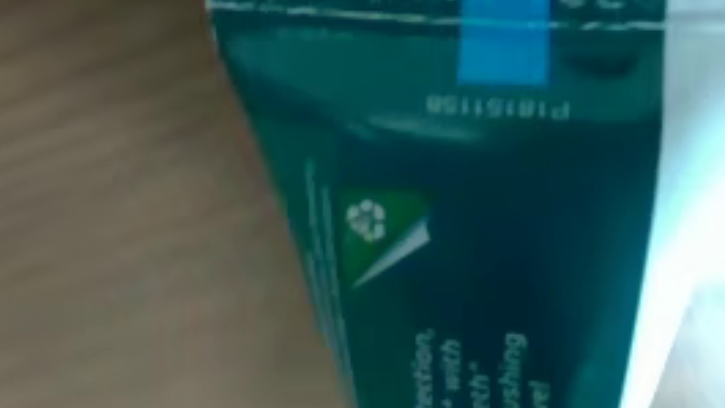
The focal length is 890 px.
- Tell me if the surface at (253, 302) is nearer to the camera than 10 inches.
Options: No | Yes
- Yes
- Camera-to-surface at (58, 184) range?
Options: 5.0 inches | 2.4 inches
- 5.0 inches
- Which is closest to the camera between the surface at (220, 327) and the surface at (190, 6)?
Options: the surface at (220, 327) | the surface at (190, 6)
- the surface at (190, 6)
- For this image, determine the depth of the surface at (198, 398).
Options: 28.4 inches | 13.1 inches | 6.1 inches | 2.8 inches
- 6.1 inches
- Is the surface at (108, 310) less than 3.1 inches from the camera?
Options: No | Yes
- No
- Where along the depth axis is the surface at (269, 266), counting from the camera?
Options: 1.7 inches | 5.3 inches | 3.7 inches | 2.5 inches
- 5.3 inches
- What's the as-the-crow-flies distance from the surface at (198, 398) to the surface at (220, 327)?
- 0.7 inches.
